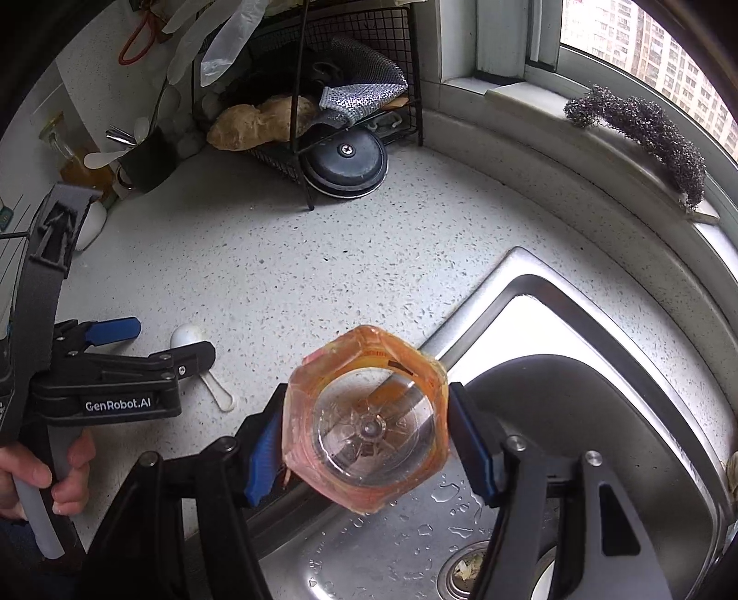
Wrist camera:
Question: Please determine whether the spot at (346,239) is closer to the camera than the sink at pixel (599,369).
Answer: No

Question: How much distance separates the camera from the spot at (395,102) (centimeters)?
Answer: 19.7

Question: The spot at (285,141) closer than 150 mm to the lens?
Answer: No

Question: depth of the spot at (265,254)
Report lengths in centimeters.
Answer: 20.9

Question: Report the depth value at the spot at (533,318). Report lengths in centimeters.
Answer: 16.5

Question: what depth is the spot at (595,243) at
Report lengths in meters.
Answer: 0.181

